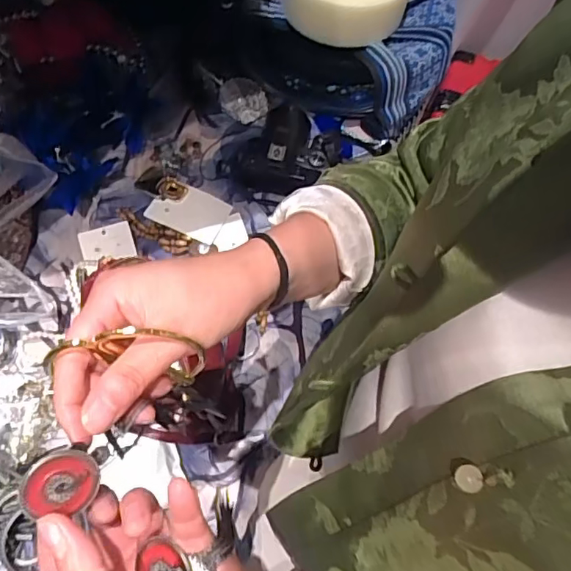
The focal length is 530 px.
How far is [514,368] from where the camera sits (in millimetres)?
227

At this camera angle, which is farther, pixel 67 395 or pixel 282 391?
pixel 282 391

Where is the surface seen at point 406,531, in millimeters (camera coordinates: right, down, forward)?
(53, 108, 251)

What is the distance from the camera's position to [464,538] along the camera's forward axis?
0.732 ft

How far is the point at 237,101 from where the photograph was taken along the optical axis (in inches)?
28.46

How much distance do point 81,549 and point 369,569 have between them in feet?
0.436

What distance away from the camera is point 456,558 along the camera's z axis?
22.8 cm

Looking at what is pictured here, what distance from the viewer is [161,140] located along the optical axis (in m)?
0.724

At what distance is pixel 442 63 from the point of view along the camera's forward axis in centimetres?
69.1

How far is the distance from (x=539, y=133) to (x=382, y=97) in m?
0.480

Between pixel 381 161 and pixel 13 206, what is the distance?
1.301ft

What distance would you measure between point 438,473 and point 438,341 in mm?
56

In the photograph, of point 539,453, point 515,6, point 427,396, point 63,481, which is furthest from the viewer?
point 515,6

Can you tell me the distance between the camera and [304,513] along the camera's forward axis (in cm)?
31.6

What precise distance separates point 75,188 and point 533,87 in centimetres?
56.2

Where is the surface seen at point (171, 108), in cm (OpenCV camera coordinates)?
(-16.1, -25.0, 72.5)

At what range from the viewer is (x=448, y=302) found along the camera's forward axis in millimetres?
234

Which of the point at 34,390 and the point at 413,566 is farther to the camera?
the point at 34,390

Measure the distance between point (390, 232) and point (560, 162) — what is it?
166 mm

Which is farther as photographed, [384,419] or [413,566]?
[384,419]

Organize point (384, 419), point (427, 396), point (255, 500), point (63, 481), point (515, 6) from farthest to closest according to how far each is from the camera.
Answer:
1. point (515, 6)
2. point (255, 500)
3. point (384, 419)
4. point (427, 396)
5. point (63, 481)

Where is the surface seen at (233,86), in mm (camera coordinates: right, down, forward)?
(-72, -277, 716)

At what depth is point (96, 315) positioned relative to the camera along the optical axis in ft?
0.852
